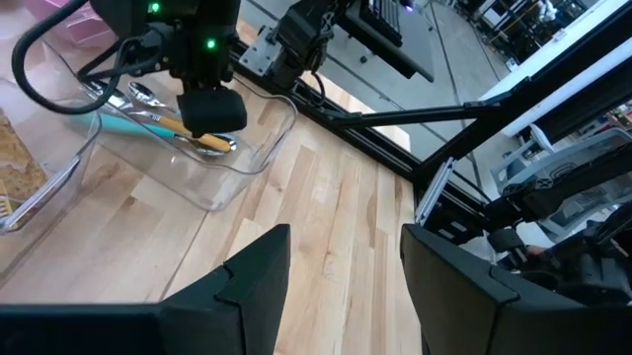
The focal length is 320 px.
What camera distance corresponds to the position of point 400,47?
1.00 metres

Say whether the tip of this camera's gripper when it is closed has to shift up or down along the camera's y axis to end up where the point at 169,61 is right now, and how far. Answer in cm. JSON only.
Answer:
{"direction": "up", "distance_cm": 13.8}

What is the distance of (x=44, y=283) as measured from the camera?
0.920 ft

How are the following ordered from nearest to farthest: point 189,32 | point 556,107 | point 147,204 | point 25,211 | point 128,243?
point 25,211 < point 189,32 < point 128,243 < point 147,204 < point 556,107

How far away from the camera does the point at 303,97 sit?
639 millimetres

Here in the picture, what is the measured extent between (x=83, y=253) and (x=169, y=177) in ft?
0.41

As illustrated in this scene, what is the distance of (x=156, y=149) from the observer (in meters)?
0.41

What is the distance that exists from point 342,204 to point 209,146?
0.776ft

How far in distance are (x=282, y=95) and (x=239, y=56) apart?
10.6cm

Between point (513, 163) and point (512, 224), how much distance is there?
1.87 meters

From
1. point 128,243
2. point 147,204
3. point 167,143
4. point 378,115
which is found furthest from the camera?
point 378,115

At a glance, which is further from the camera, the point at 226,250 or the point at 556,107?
the point at 556,107

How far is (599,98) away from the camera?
3.23m

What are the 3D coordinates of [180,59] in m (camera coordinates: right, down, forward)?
(-0.141, -0.123, 0.323)

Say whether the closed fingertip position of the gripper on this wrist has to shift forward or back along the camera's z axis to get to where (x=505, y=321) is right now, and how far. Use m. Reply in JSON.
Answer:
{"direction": "back", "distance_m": 0.053}

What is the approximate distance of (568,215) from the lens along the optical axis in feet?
6.88

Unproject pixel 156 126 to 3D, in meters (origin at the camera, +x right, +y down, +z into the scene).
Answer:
(-0.215, -0.071, 0.422)

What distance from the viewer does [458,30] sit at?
5147mm

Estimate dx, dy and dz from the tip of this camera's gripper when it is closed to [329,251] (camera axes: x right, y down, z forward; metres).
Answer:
(0.006, 0.088, 0.368)

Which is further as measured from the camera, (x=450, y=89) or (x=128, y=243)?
(x=450, y=89)

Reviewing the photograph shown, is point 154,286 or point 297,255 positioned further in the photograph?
point 297,255

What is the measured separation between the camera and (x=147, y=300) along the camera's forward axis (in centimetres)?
31.5

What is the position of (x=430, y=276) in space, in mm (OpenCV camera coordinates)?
(29, 25, 84)

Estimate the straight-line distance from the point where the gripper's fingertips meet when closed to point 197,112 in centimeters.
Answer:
25.2

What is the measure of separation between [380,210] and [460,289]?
53.9cm

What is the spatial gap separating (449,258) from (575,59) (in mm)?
584

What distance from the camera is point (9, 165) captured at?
0.814ft
